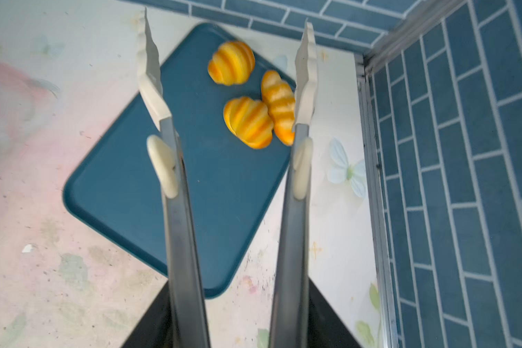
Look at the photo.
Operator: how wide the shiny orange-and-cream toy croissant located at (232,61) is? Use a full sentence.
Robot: From the image, the width of the shiny orange-and-cream toy croissant located at (232,61) is estimated at 6.9 cm.
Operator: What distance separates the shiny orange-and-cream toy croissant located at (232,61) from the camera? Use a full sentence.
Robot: Relative to the camera, the shiny orange-and-cream toy croissant located at (232,61) sits at a depth of 39.4 cm.
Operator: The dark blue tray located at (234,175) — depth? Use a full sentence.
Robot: From where the picture was taken, the dark blue tray located at (234,175) is about 39.1 cm away.
